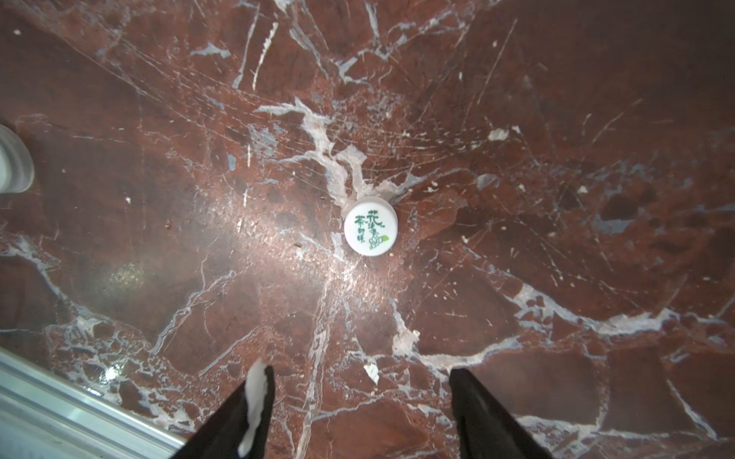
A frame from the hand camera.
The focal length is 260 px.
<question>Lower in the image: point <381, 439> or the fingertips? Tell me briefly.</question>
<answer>In the image, point <381, 439> appears lower than the fingertips.</answer>
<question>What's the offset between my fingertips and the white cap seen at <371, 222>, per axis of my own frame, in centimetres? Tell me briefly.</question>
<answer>0.5 centimetres to the right, 3.0 centimetres up and 6.4 centimetres forward, gripper frame.</answer>
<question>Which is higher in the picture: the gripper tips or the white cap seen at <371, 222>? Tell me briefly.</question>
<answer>In the picture, the white cap seen at <371, 222> appears higher than the gripper tips.</answer>
